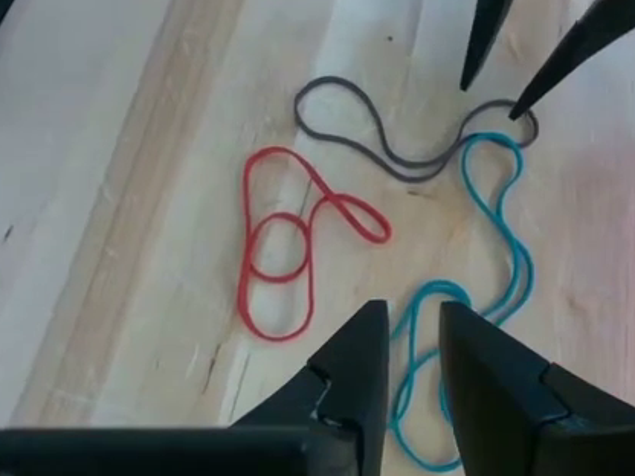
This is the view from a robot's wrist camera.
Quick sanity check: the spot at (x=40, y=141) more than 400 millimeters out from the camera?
No.
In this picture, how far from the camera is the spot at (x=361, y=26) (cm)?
25.9 centimeters.
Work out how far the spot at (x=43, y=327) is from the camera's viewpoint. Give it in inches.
7.9 inches.
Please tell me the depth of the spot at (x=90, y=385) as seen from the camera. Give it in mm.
194 millimeters.
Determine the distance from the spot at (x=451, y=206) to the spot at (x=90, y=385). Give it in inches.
6.5 inches.
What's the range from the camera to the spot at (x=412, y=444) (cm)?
19.4 centimeters.
